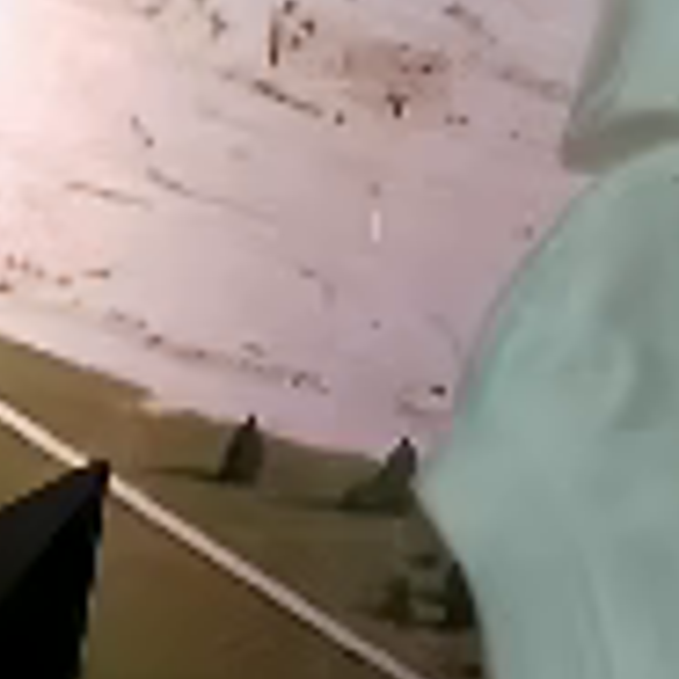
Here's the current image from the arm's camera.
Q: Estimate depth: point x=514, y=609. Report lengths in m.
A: Point x=514, y=609 sits about 0.400 meters away.
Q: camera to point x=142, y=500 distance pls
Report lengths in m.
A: Point x=142, y=500 sits about 0.349 meters away.
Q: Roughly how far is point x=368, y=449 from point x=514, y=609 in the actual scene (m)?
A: Close to 0.058 meters.
